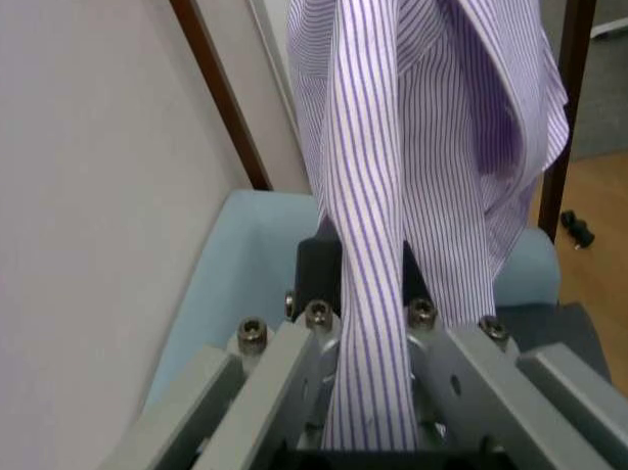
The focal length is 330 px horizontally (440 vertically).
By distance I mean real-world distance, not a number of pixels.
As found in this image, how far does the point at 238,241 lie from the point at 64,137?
33.7cm

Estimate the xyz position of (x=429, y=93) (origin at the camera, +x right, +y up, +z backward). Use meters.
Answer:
(0.056, 0.052, -0.161)

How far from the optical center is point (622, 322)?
3.247 ft

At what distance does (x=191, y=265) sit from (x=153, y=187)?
134 mm

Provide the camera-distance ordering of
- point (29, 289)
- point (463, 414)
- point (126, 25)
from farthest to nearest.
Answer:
point (126, 25), point (29, 289), point (463, 414)

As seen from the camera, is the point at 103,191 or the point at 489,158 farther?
the point at 103,191

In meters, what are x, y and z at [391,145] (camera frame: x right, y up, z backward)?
(0.026, 0.022, -0.110)

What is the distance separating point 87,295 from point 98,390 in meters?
0.10

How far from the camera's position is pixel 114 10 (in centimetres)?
54.4

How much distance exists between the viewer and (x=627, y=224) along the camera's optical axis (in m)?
1.14

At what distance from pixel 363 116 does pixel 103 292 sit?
493 mm

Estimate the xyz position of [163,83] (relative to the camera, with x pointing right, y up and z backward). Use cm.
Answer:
(-28.3, 21.4, -61.9)

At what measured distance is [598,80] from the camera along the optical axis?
1512 mm

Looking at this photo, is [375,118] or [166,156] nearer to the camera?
[375,118]

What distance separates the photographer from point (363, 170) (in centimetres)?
11.0

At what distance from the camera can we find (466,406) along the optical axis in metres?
0.08

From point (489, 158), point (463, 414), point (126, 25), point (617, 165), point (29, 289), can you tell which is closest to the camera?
point (463, 414)

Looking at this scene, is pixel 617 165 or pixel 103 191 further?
pixel 617 165

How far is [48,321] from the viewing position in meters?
0.40

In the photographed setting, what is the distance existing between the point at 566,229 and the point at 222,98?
1238mm

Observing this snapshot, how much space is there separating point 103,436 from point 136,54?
0.46 m

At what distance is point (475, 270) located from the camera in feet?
0.57

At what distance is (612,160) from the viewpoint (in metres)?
1.28
